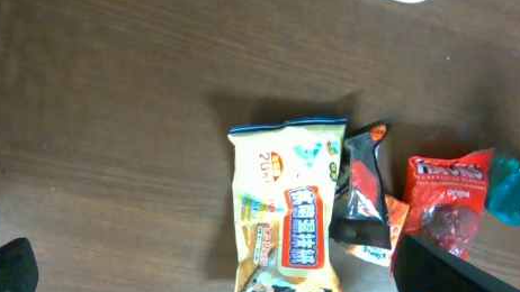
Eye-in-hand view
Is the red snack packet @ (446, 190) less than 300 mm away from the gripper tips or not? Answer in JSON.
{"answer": false}
